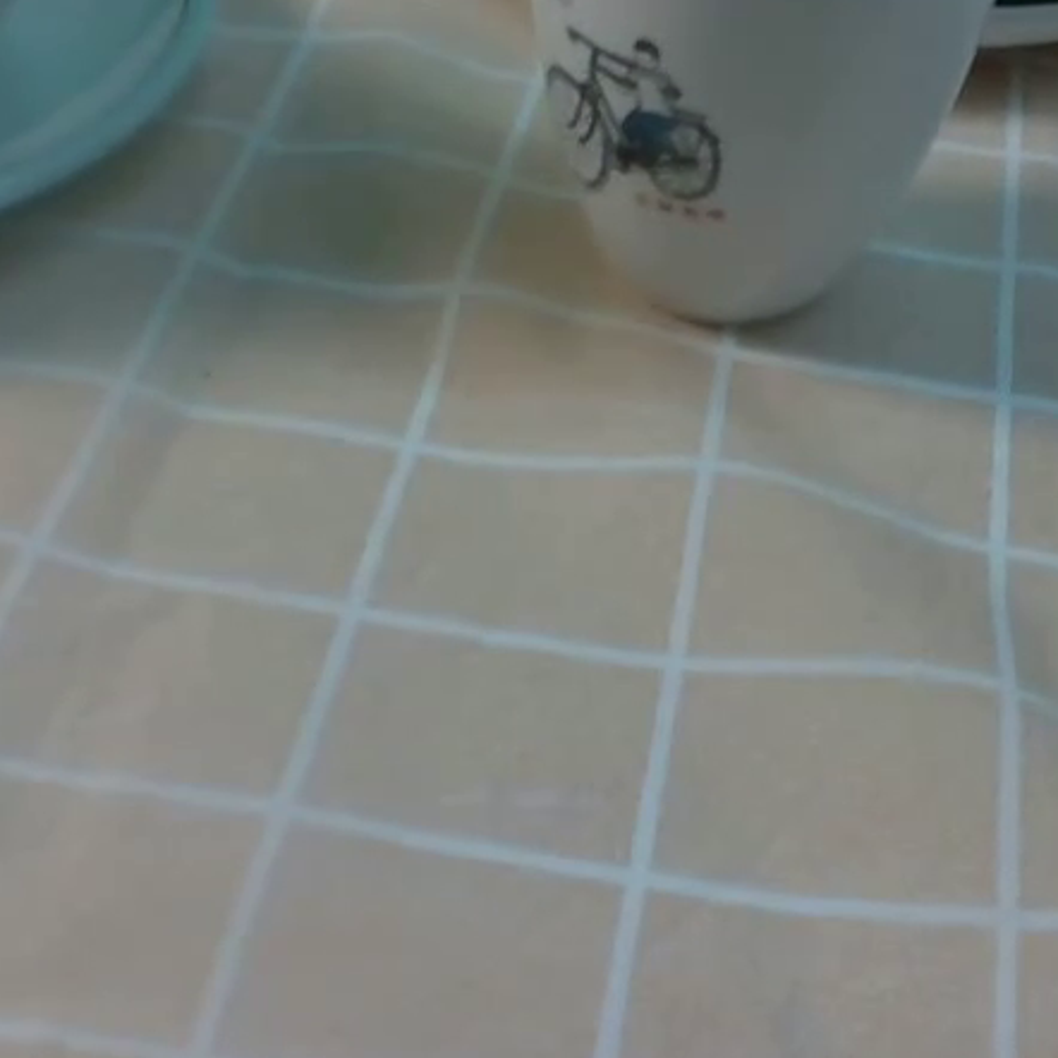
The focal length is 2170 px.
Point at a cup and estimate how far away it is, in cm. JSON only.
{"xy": [748, 70], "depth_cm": 32.9}
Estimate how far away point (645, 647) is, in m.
0.319
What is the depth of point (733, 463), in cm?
35.2
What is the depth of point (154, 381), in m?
0.354
